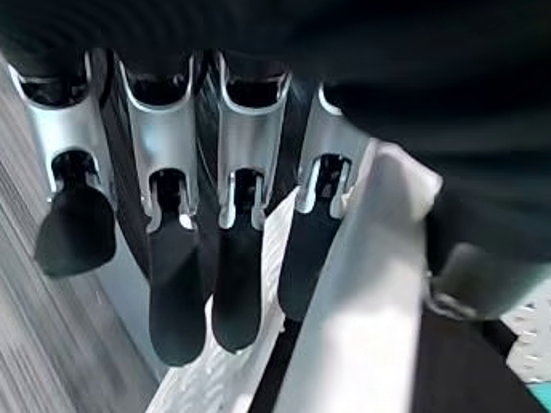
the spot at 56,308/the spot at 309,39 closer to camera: The spot at 309,39.
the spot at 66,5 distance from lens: 6 centimetres.
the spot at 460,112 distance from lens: 7 centimetres.
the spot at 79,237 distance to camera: 10 centimetres.
